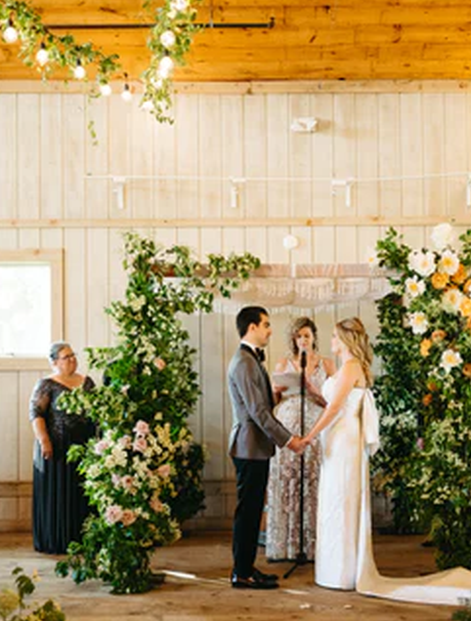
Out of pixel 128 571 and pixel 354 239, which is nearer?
pixel 128 571

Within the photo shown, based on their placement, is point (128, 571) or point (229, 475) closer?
point (128, 571)

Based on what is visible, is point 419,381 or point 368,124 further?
point 368,124

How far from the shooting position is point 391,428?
24.5 feet

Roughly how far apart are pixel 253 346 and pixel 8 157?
3594 millimetres

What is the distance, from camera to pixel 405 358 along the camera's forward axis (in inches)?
290

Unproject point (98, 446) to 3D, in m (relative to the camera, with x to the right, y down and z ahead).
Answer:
(-0.80, 0.80, 6.10)

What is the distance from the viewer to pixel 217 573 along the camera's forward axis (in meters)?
6.58

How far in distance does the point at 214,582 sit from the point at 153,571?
1.65 feet

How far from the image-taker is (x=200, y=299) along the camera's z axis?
268 inches

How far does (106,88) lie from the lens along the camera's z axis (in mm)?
6491

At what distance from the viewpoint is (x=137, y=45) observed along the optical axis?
8.28m

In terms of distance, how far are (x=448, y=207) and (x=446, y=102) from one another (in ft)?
2.95

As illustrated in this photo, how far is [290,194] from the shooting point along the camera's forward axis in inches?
340

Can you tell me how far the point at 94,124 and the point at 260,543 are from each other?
3737mm

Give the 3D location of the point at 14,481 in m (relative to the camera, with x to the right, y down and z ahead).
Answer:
(-1.79, 1.39, 8.53)

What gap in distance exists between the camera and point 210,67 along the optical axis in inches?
337

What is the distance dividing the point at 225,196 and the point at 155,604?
396 cm

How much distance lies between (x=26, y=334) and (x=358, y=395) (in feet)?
12.1

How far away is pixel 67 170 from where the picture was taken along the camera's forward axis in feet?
28.6

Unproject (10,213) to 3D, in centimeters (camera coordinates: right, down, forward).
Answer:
(-185, -80, 870)
